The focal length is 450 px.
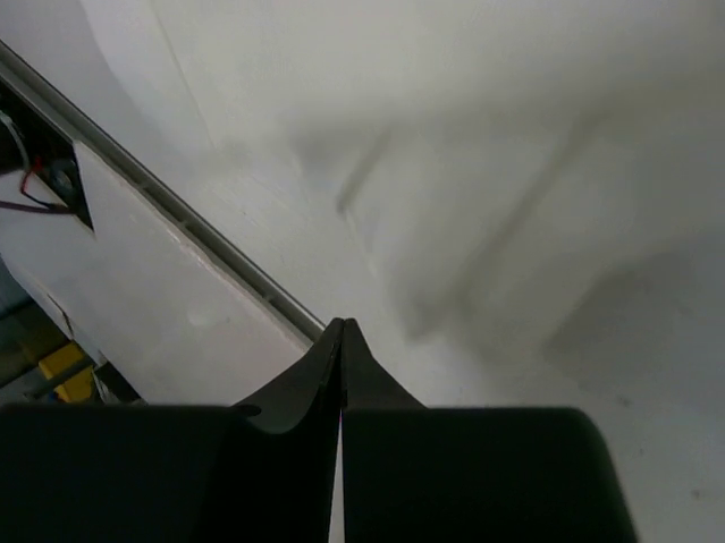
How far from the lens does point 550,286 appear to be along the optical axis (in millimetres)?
177

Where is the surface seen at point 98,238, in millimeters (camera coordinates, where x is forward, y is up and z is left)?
(463, 35, 278)

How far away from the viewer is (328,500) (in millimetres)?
59

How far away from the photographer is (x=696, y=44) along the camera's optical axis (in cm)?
11.5

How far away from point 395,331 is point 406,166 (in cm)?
10.0

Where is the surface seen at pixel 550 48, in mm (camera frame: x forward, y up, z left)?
(135, 68, -57)

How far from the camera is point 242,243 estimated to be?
0.304 m

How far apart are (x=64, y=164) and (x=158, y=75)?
0.212m

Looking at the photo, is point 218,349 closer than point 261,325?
No

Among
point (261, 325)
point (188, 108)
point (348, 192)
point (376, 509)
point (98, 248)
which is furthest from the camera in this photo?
point (98, 248)

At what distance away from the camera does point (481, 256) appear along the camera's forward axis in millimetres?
190

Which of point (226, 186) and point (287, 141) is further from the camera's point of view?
point (226, 186)

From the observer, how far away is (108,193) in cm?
38.4

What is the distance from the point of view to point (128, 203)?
370 mm

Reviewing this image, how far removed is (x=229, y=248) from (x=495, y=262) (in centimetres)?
20.1

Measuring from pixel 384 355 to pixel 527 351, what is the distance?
3.69 inches

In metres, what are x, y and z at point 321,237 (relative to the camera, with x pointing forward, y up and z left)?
(0.249, 0.019, 0.023)

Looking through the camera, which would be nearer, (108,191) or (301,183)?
(301,183)

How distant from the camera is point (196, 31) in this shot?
0.738 ft

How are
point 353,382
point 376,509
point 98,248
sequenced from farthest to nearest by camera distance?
point 98,248 → point 353,382 → point 376,509

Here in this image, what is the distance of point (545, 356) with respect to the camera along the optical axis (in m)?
0.197

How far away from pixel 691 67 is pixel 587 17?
0.031 m

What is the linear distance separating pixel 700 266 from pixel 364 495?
156 millimetres
